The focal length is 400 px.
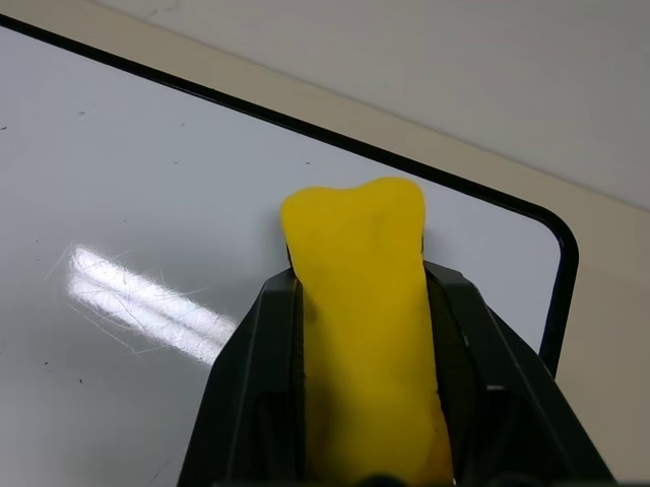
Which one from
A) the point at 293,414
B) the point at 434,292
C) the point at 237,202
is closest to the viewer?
the point at 293,414

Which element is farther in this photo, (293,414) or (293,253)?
(293,253)

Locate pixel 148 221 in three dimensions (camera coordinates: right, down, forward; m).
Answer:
(-0.049, -0.006, 0.115)

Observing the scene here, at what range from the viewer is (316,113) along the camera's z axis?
0.437ft

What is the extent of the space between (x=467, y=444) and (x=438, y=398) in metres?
0.013

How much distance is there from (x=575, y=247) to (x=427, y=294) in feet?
0.192

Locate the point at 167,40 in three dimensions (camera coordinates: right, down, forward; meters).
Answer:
(-0.055, -0.073, 0.142)

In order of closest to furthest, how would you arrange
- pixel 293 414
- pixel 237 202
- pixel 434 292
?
pixel 293 414 < pixel 434 292 < pixel 237 202

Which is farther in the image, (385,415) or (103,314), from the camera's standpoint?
(103,314)

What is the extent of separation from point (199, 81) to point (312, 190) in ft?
0.209

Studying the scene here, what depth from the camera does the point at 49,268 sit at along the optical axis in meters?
0.109

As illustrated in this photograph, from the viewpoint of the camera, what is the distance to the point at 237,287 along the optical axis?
10.9cm

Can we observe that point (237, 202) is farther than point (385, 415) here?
Yes

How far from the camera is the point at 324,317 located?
87 millimetres

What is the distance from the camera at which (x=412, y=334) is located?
0.276 ft

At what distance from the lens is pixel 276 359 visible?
0.214 feet

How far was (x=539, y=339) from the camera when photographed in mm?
103

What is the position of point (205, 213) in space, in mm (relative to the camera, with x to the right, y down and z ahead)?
(-33, -9, 116)

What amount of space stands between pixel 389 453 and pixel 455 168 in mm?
88

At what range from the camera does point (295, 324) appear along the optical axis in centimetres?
7.5

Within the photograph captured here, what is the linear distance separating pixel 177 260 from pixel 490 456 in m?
0.087

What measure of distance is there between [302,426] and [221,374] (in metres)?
0.016

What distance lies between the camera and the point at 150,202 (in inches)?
4.60
